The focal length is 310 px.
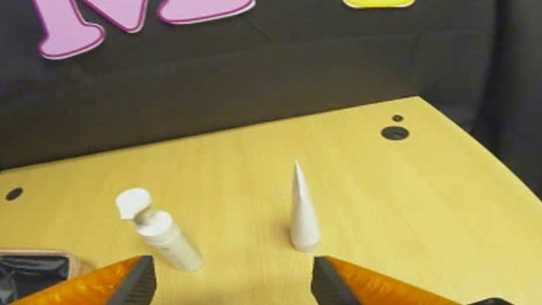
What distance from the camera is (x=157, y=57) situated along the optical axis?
0.504 metres

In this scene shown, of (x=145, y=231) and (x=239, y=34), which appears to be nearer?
(x=145, y=231)

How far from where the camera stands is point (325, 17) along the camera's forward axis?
516mm

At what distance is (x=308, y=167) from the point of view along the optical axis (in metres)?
0.552

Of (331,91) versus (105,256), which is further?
(331,91)

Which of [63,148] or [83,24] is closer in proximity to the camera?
[83,24]

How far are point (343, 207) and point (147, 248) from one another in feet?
1.035

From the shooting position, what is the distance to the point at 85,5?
0.383m

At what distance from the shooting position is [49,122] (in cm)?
53.4

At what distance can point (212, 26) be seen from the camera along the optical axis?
0.488 m

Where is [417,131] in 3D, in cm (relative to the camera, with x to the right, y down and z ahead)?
(32.2, -5.3, 60.6)

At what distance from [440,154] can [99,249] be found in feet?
2.190

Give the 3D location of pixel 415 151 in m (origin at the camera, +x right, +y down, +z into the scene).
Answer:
(0.288, -0.004, 0.553)

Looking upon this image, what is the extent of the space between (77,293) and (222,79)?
53.4 cm

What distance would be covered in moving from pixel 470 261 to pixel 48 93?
2.708 ft

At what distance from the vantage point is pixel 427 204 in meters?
0.442

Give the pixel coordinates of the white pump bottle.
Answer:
(166, 232)

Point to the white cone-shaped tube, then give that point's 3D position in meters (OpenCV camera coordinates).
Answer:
[304, 212], at (0.040, 0.079, 0.352)

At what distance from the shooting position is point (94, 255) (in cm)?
42.8
